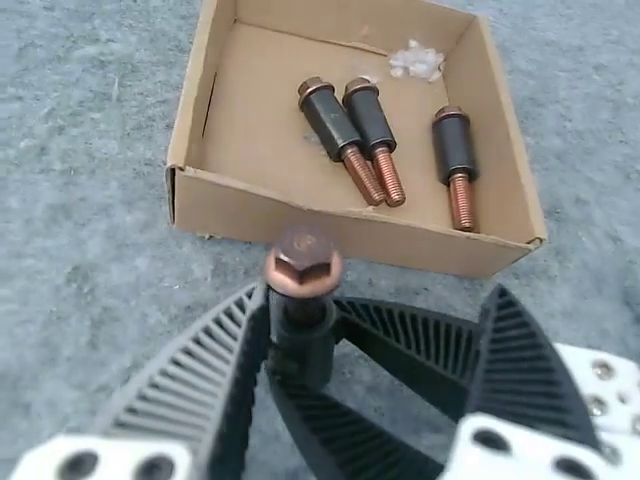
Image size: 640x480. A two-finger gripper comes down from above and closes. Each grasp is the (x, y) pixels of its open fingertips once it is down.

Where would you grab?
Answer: [[298, 153], [405, 146]]

